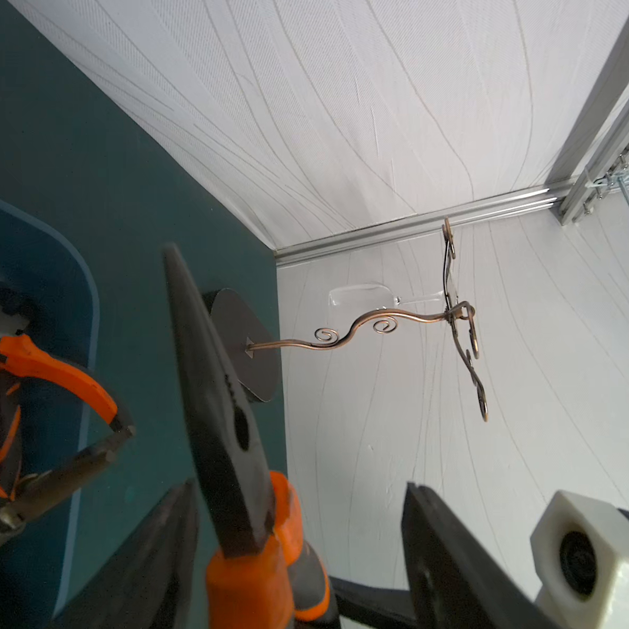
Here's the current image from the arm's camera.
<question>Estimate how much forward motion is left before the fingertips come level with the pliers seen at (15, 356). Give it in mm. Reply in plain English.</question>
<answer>Along the tool axis, the pliers seen at (15, 356) sit beyond the tool tip by 109 mm.</answer>
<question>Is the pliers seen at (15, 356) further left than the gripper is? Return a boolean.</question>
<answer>True</answer>
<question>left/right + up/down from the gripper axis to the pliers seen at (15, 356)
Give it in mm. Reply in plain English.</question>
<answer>Aligning the claw with the pliers seen at (15, 356) in the gripper's frame takes 167 mm to the left and 30 mm down.</answer>
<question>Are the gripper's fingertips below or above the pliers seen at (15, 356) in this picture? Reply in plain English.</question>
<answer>The gripper's fingertips appear below the pliers seen at (15, 356) in the picture.</answer>
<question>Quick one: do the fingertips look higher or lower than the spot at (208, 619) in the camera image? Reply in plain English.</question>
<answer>In the camera image, the fingertips appear higher than the spot at (208, 619).</answer>
